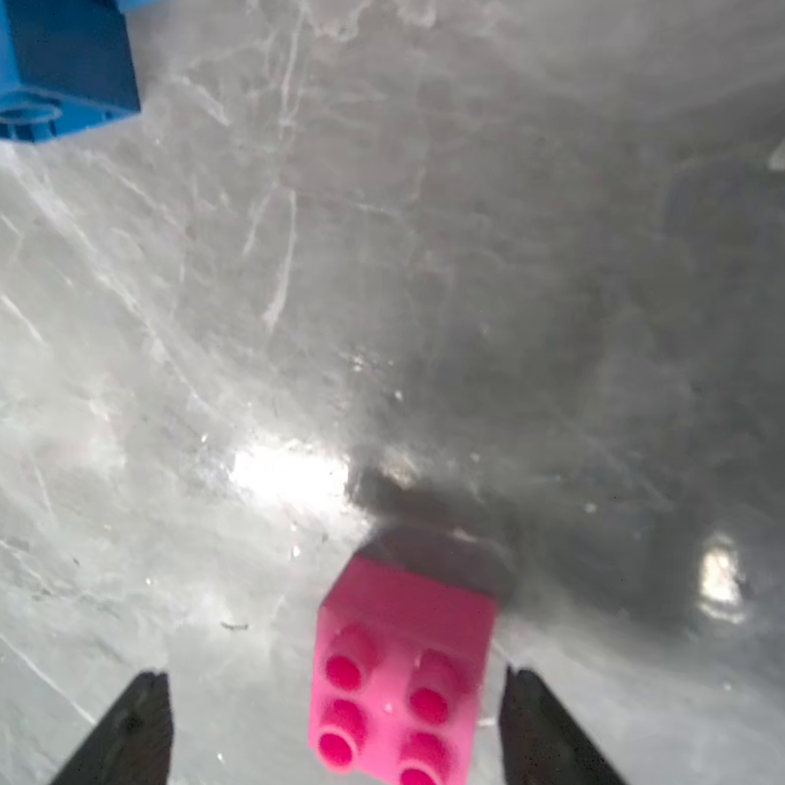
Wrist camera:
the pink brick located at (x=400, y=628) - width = 2.9 centimetres
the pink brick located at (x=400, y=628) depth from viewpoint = 10.7 centimetres
